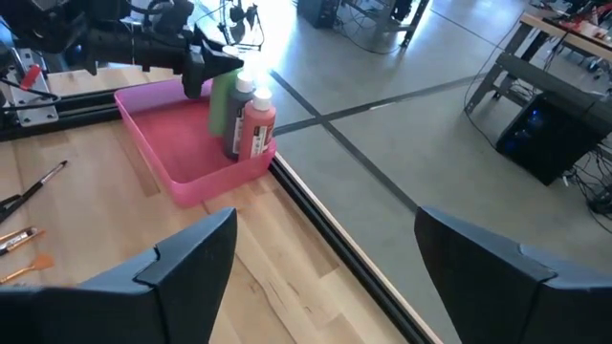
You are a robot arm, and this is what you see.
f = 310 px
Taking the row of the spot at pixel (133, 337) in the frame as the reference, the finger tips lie above it.
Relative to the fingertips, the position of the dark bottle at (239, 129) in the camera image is higher.
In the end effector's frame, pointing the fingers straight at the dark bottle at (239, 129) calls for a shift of 118 millimeters to the left and 64 millimeters down.
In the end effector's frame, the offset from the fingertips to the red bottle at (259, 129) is 80 millimeters to the left, 55 millimeters down and 372 millimeters forward.
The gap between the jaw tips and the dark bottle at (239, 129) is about 430 millimeters.
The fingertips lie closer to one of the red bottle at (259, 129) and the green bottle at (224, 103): the red bottle.
